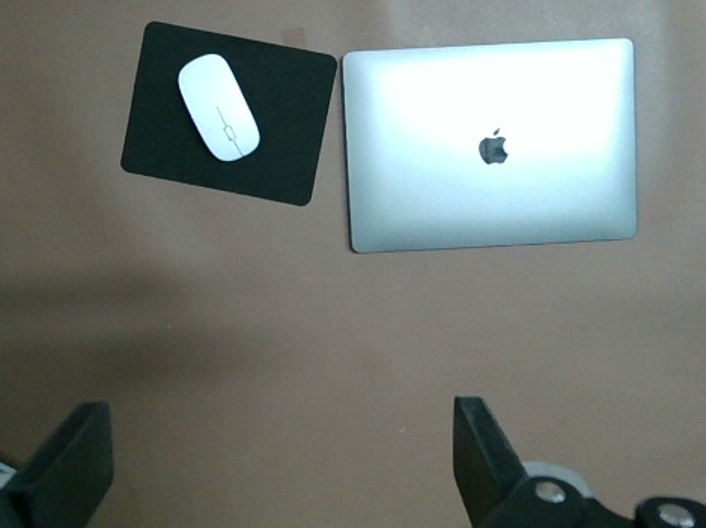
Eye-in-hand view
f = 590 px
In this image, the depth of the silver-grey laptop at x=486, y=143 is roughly 61.0 cm.
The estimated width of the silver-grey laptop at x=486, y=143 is 20.9 cm.
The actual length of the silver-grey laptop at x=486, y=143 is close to 30.3 cm.
